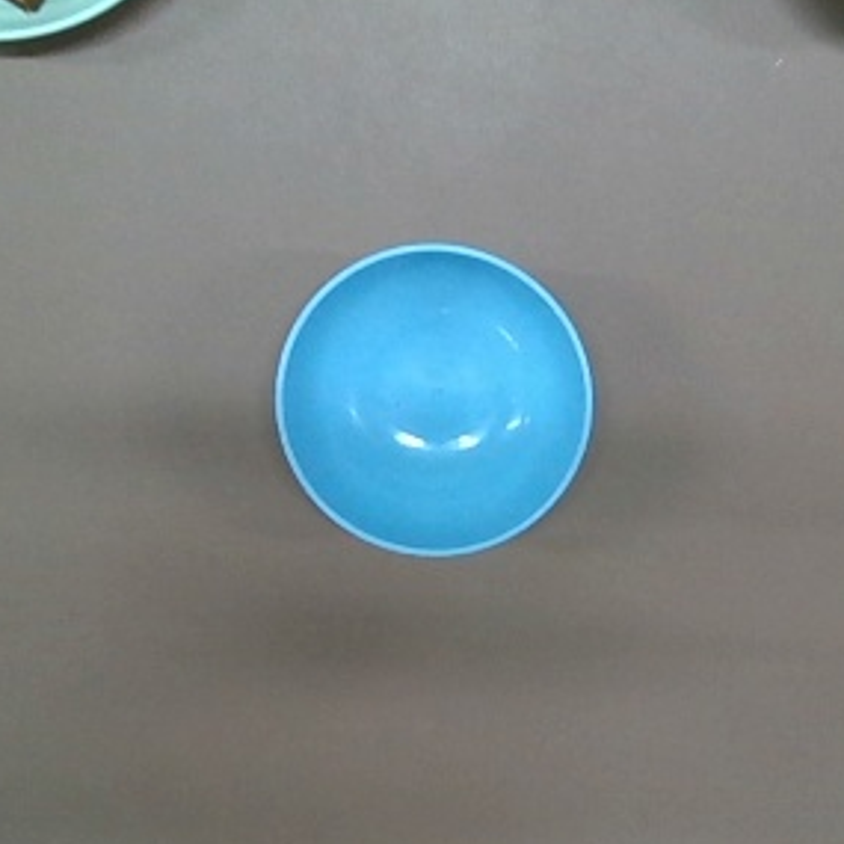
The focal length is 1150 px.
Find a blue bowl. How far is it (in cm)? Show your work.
Position in the image: (430, 374)
Opposite edges: (276, 399), (590, 399)
Apparent size = 590 − 276 = 314 px
True size ≈ 13.5 cm
Depth = focal length × true size ÷ apparent size = 1150 × 13.5 ÷ 314 = 49.4 cm
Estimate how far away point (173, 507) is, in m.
0.548
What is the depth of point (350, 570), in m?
0.563
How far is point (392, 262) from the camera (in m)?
0.484
